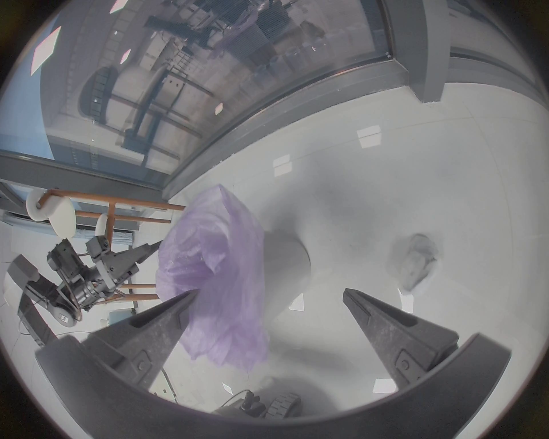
### How far is the spot at pixel <149, 239> from me, looking through this camera?
A) 259.0 centimeters
B) 26.8 centimeters
C) 57.1 centimeters
D) 121.6 centimeters
D

### Tell me how far into the scene the spot at pixel <313, 115> sits, measured from the camera.
A) 87.4 centimeters
B) 25.7 centimeters
C) 58.1 centimeters
D) 38.6 centimeters
D

### How much further from the lens than the spot at pixel <318, 179> is the spot at pixel <260, 163>?
A) 21.1 centimeters
B) 11.6 centimeters
B

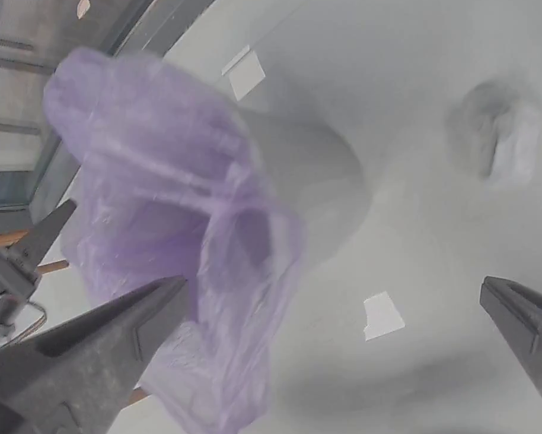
### How far is the spot at pixel <464, 87> from me, looking through this camera?
A) 2.9 centimeters
B) 6.3 centimeters
C) 28.6 centimeters
D) 13.4 centimeters
C

### Tell me how far into the scene the spot at pixel <72, 291> sits, measured from the camera.
A) 27.3 centimeters
B) 98.0 centimeters
C) 51.7 centimeters
D) 185.7 centimeters
B

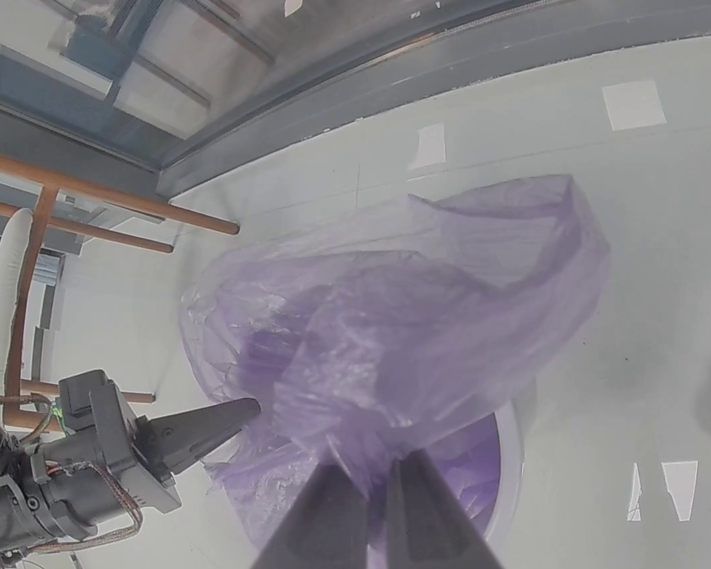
### How far is the spot at pixel <82, 244> from me, looking through this camera?
A) 844.5 centimeters
B) 389.3 centimeters
C) 179.4 centimeters
D) 82.7 centimeters
C

### Tell me how far into the scene the spot at pixel <466, 178> sits, measured from the camera.
A) 11.4 centimeters
B) 43.4 centimeters
C) 22.3 centimeters
B

